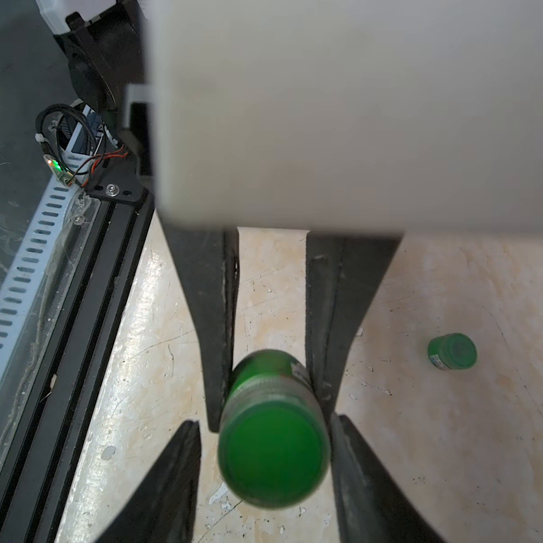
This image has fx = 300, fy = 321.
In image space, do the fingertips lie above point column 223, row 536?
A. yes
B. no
A
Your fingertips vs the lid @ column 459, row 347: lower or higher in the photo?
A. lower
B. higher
A
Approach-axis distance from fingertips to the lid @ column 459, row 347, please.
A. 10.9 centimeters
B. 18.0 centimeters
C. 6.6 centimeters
B
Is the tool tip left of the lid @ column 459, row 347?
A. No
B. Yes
B
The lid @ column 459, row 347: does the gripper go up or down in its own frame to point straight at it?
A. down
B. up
A
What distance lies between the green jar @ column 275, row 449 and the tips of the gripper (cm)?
0.9 centimeters
